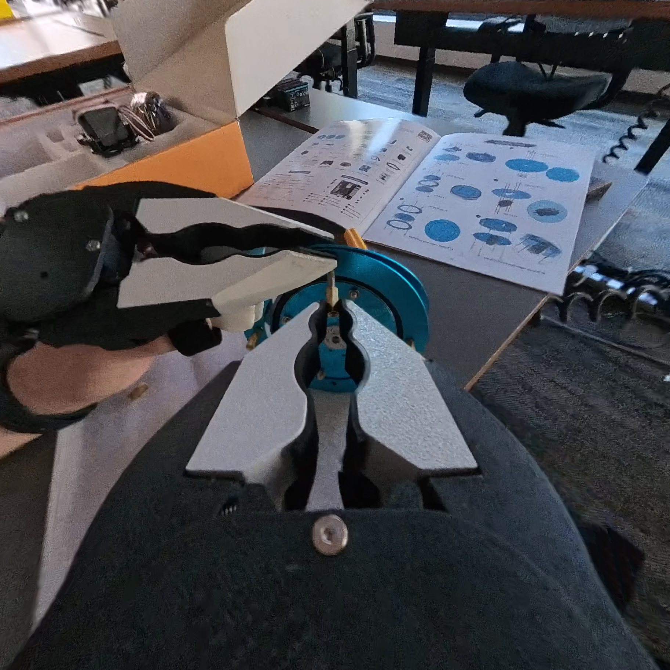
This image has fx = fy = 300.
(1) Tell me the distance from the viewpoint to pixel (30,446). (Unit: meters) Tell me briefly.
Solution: In camera coordinates, pixel (30,446) has a depth of 0.232 meters.
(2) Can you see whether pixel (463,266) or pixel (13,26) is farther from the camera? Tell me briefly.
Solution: Between pixel (463,266) and pixel (13,26), the more distant from the lens is pixel (13,26).
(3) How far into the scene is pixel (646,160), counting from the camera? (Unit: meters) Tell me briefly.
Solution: In camera coordinates, pixel (646,160) has a depth of 1.063 meters.
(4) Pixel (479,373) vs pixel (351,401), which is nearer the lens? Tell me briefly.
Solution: Weighing pixel (479,373) against pixel (351,401) for camera distance, the nearer is pixel (351,401).
